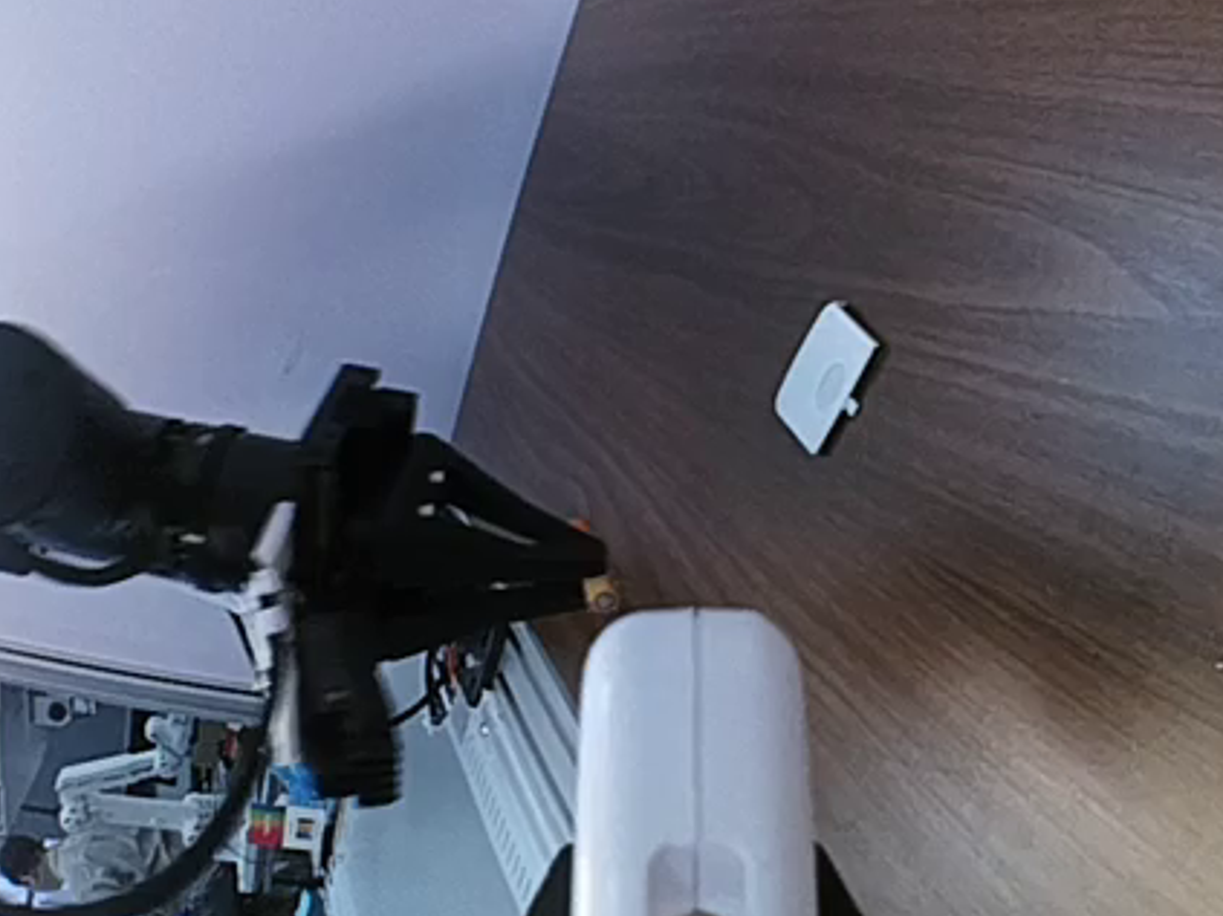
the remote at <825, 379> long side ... 4.9 cm
